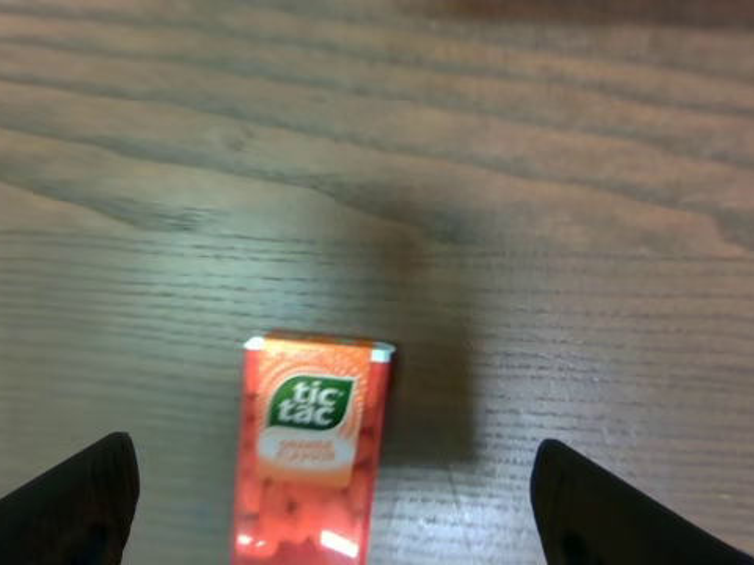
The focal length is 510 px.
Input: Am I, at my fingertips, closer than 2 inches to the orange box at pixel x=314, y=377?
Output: yes
